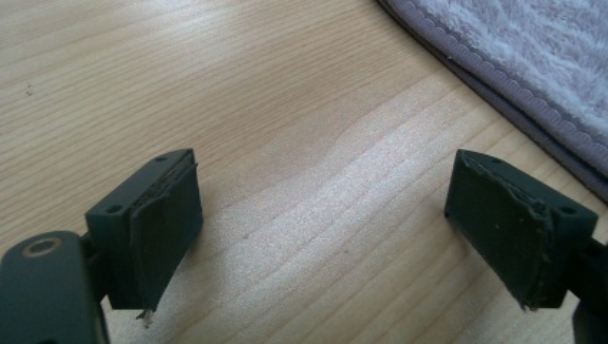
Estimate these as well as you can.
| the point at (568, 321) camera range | 0.091 meters. |
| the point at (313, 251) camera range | 0.100 meters. |
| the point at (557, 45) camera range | 0.140 meters. |
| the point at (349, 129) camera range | 0.119 meters. |
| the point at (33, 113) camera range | 0.118 meters. |
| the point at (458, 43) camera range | 0.137 meters. |
